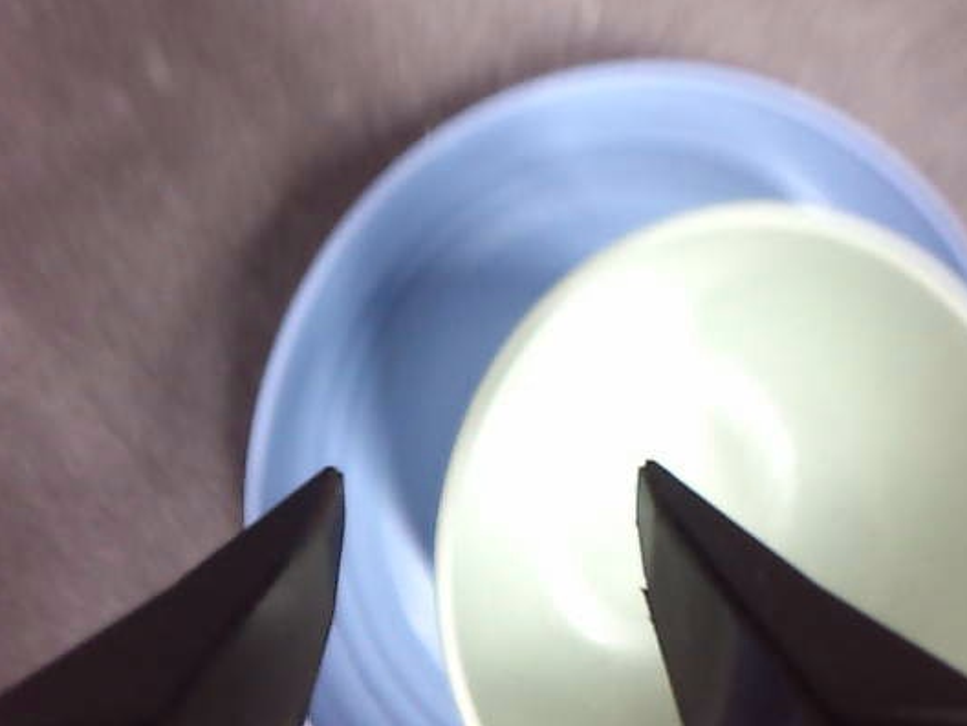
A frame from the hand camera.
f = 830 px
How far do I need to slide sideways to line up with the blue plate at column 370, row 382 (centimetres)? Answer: 3.0 centimetres to the left
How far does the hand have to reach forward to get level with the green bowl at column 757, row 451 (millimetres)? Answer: 87 millimetres
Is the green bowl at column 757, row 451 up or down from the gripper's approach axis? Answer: down
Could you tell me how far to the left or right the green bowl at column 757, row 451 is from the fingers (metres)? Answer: 0.069 metres to the right
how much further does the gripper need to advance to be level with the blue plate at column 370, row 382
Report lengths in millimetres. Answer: 72 millimetres
